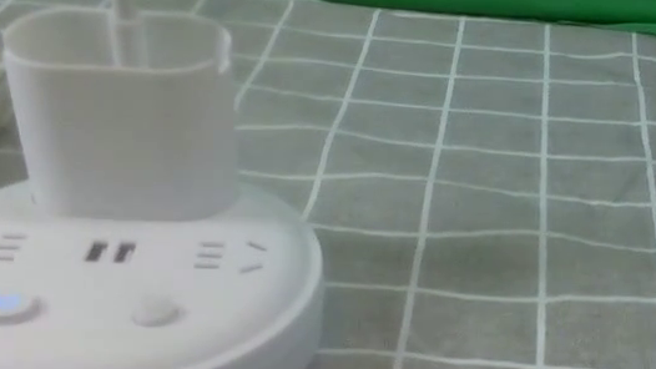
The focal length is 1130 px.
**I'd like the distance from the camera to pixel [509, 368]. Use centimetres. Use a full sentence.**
In this image, the depth of pixel [509, 368] is roughly 37.8 centimetres.

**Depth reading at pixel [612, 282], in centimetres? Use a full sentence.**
Pixel [612, 282] lies at roughly 42.3 centimetres from the camera.

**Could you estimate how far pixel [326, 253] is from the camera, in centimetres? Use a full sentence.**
Along the camera's viewing axis, pixel [326, 253] is 44.1 centimetres out.

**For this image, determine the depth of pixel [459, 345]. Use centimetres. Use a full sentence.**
Pixel [459, 345] appears at a camera distance of 38.9 centimetres.

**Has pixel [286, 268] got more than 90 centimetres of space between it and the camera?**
No.

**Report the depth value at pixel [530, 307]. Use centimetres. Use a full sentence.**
Along the camera's viewing axis, pixel [530, 307] is 40.9 centimetres out.

